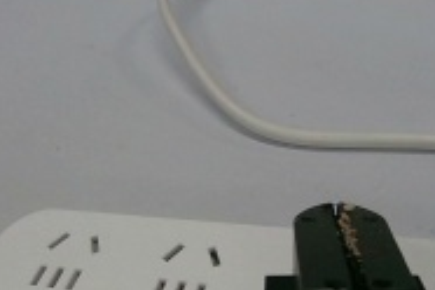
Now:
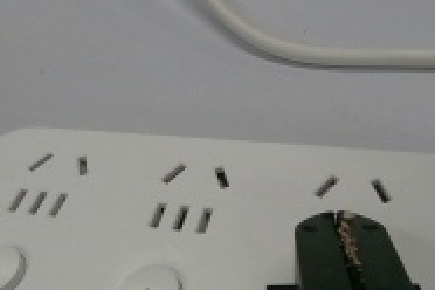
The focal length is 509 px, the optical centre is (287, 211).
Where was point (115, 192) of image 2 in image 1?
[123, 269]
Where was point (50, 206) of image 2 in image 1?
[66, 281]
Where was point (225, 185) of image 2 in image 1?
[217, 263]
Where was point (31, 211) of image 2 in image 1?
[50, 285]
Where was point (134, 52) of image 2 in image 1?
[140, 133]
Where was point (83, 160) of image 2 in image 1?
[95, 239]
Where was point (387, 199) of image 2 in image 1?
hidden
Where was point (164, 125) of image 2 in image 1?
[166, 200]
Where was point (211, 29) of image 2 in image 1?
[209, 111]
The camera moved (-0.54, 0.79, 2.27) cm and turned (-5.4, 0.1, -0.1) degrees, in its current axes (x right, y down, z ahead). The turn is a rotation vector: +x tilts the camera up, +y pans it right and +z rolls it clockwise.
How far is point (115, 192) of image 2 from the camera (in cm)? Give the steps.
Match in image 1: (123, 269)
Lens distortion: small
Without the rotation = (123, 269) rotated by (5.4, -0.1, 0.1) degrees = (123, 221)
Shift in y = 221 - 192 = 29 px
Pixels from centre = 221 - 211 = 10 px
Depth = (focal length * move down - pixels from centre * move ahead) / shift = (509 * 0.79 - 10 * 2.27) / 29 = (402.11 - 22.7) / 29 = 379.41 / 29 = 13.1 cm
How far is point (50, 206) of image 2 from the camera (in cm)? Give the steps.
Match in image 1: (66, 281)
Lens distortion: small
Without the rotation = (66, 281) rotated by (5.4, -0.1, 0.1) degrees = (67, 232)
Shift in y = 232 - 206 = 26 px
Pixels from centre = 232 - 211 = 21 px
Depth = (focal length * move down - pixels from centre * move ahead) / shift = (509 * 0.79 - 21 * 2.27) / 26 = (402.11 - 47.67) / 26 = 354.44 / 26 = 13.6 cm
